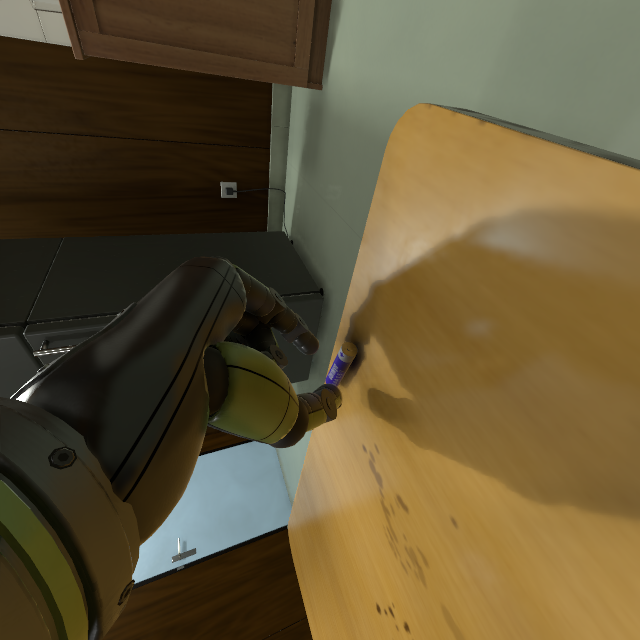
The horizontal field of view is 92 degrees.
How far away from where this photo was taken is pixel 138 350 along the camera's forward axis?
77 mm

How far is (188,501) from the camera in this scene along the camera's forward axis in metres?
2.738

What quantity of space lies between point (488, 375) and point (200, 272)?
10.9 centimetres

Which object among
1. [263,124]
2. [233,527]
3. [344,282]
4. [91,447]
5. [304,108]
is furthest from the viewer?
[233,527]

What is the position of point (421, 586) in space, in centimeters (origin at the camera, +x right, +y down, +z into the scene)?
(5.2, 13.6, 15.6)

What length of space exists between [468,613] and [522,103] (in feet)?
2.288

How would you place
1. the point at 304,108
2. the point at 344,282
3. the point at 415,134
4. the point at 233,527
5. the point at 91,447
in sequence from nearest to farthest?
the point at 91,447 → the point at 415,134 → the point at 344,282 → the point at 304,108 → the point at 233,527

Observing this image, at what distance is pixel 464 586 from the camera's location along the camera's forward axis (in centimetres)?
12.6

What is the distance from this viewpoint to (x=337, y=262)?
1.281 meters

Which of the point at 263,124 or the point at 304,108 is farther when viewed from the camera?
the point at 263,124

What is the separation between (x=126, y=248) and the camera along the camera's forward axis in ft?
4.684

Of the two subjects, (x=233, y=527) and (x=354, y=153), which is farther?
(x=233, y=527)

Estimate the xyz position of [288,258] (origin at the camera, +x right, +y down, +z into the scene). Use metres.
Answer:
(-0.162, -0.316, 1.574)

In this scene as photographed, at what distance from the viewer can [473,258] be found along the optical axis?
0.101m

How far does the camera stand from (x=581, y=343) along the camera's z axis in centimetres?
7.6

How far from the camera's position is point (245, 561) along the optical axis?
2.487m

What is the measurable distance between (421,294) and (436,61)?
2.692ft

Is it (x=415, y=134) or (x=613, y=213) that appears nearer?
(x=613, y=213)

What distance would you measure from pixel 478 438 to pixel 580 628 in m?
0.052

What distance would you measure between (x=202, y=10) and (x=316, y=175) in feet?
2.052

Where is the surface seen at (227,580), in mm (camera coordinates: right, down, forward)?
(-720, 2027, 2384)

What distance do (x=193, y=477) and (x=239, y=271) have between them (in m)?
3.340

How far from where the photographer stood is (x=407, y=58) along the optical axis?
2.497 ft
